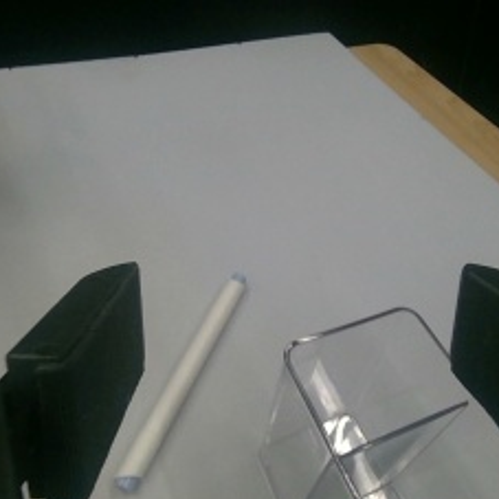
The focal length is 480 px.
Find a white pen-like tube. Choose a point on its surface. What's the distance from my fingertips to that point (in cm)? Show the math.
Where the fingertips would meet: pixel (283, 300), depth ≈ 11.2 cm
White pen-like tube: pixel (157, 425), depth ≈ 25.0 cm
Ahead = object depth − fingertip depth = 25.0 − 11.2 = 13.8 cm
Right of the fingertips ≈ -5.5 cm
Down from the fingertips ≈ 7.6 cm
Distance = √(ahead² + right² + down²) = √(13.8² + (-5.5)² + 7.6²) = 16.7 cm
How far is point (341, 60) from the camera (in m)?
0.569
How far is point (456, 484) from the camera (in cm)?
25.3
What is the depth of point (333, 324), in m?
0.315
